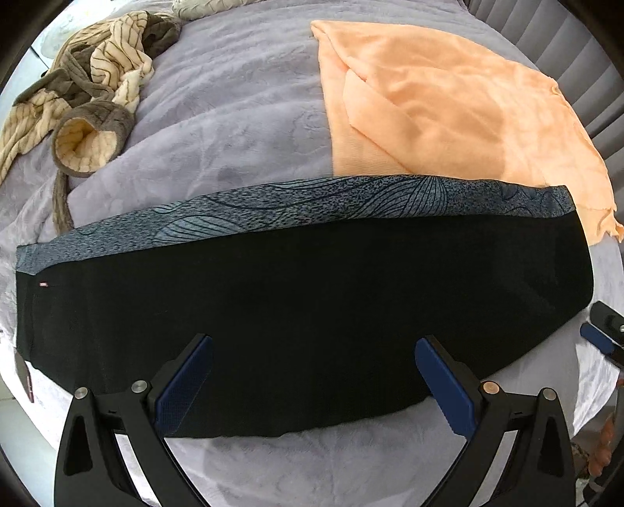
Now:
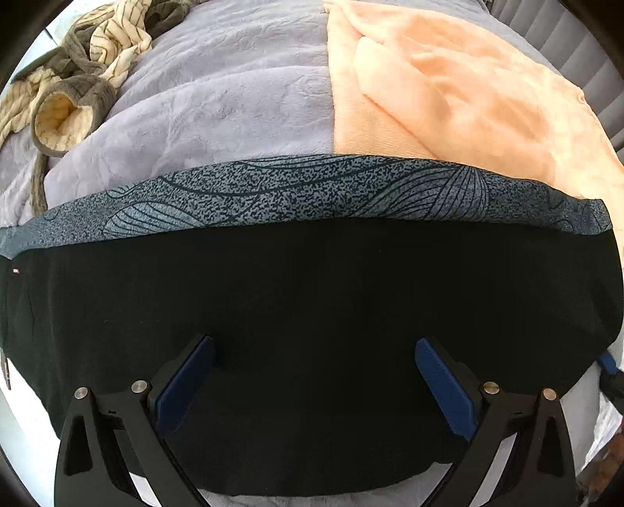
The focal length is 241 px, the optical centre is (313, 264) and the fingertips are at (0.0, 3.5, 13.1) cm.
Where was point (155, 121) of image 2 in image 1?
[188, 149]
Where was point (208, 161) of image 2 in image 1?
[238, 183]
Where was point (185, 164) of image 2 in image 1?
[219, 185]
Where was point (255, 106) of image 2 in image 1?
[272, 139]
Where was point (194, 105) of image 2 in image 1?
[221, 137]
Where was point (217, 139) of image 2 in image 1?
[244, 165]
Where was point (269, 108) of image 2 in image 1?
[283, 141]
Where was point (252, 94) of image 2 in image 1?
[268, 130]
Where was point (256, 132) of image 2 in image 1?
[273, 159]
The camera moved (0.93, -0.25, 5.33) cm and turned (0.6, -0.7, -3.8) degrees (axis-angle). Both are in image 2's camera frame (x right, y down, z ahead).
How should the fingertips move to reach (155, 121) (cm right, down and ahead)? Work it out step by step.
Same point in image 1: (188, 149)
Lens distortion: too large to triangulate
Estimated depth ~ 14.1 cm
Right of the camera ~ -13.2 cm
Down from the camera ~ -11.9 cm
Offset = (right, down, depth) - fingertips = (-13.2, -11.9, 14.1) - (0.0, 3.5, 13.1) = (-13.2, -15.4, 1.0) cm
If I closed now, would that point be between the fingertips? no
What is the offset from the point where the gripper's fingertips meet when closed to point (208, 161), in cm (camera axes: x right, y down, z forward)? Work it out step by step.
Same point in image 1: (238, 183)
Lens distortion: too large to triangulate
Estimated depth ~ 14.0 cm
Right of the camera ~ -7.1 cm
Down from the camera ~ -6.9 cm
Offset = (right, down, depth) - fingertips = (-7.1, -6.9, 14.0) - (0.0, 3.5, 13.1) = (-7.1, -10.4, 0.9) cm
If I closed now, would that point be between the fingertips? no
